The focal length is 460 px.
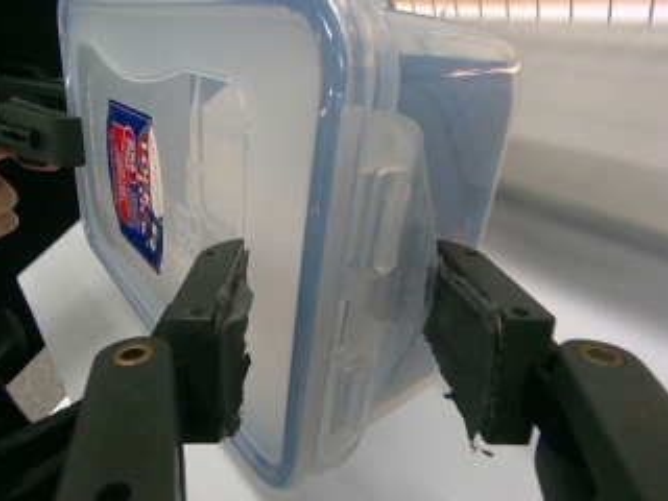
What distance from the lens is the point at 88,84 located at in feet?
0.69

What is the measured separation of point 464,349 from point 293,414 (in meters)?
0.04

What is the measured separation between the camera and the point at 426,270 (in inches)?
4.29

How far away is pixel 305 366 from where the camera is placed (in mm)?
95

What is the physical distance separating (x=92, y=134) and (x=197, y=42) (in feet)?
0.43

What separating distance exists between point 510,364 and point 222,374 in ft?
0.15

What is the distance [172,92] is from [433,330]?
0.379 ft

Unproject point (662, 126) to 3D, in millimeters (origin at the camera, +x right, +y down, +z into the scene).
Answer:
(180, -69, 264)

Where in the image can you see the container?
(222, 157)

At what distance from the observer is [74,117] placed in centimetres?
20.7

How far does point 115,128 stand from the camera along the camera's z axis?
0.641 ft

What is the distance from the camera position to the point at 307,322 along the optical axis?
0.09m

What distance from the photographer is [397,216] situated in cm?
9.2

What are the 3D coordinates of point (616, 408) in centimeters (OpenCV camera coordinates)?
(3.6, 2.0, 6.1)

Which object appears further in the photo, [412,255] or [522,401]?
[412,255]

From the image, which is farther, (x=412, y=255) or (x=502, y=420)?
(x=412, y=255)

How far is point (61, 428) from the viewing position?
60 millimetres

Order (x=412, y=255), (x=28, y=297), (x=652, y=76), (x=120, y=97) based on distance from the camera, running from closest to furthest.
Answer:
1. (x=412, y=255)
2. (x=120, y=97)
3. (x=652, y=76)
4. (x=28, y=297)
